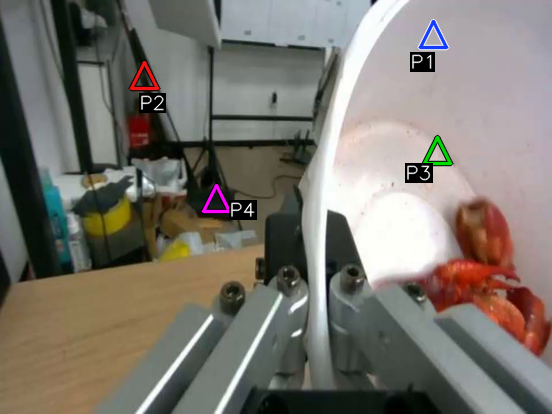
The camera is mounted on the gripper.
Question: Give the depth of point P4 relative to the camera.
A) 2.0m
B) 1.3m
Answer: A) 2.0m

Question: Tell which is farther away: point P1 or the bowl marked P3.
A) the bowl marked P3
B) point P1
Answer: A) the bowl marked P3

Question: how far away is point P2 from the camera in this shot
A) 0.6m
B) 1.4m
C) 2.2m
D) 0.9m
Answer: C) 2.2m

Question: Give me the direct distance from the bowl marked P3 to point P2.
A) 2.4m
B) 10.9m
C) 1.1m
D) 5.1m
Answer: A) 2.4m

